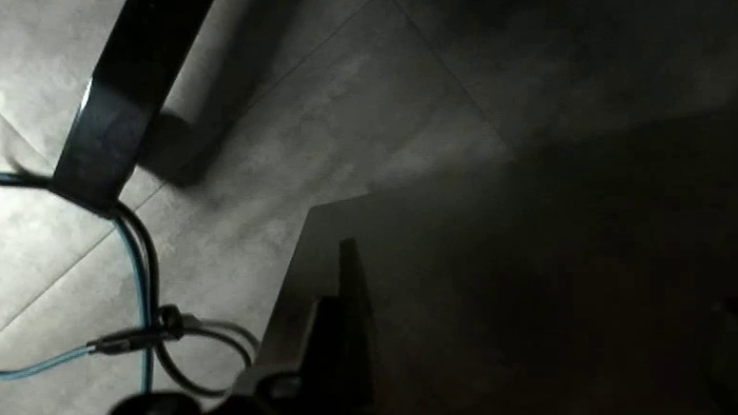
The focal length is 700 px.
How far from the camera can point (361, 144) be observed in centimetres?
88.7

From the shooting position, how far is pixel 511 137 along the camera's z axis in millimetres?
897

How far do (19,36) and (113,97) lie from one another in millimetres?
162

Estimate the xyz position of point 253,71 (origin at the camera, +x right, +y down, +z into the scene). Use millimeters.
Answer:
(-140, -164, 866)

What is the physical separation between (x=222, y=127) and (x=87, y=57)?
172 millimetres

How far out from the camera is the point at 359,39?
2.843ft

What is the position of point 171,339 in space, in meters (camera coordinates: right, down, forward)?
(-0.256, 0.172, 0.907)

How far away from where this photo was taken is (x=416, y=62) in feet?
2.869

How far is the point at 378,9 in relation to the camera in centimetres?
86.2

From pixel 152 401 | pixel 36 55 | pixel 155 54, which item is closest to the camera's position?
pixel 152 401

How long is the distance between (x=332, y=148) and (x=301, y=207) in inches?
3.32

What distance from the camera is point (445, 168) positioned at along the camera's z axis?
2.948 ft

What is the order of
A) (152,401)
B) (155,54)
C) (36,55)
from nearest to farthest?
(152,401), (155,54), (36,55)

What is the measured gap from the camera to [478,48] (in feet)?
2.874

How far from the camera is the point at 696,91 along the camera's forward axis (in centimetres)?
90.0

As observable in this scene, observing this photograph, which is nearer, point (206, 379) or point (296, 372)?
point (296, 372)

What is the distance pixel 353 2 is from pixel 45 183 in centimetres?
43.3

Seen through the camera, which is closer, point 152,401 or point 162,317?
point 152,401

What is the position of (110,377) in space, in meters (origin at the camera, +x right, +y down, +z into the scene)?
(-0.339, 0.224, 0.919)

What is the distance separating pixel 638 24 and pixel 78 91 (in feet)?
2.269

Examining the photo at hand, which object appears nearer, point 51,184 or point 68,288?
point 51,184

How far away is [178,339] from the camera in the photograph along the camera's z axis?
91.1 cm

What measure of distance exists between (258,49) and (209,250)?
0.258m
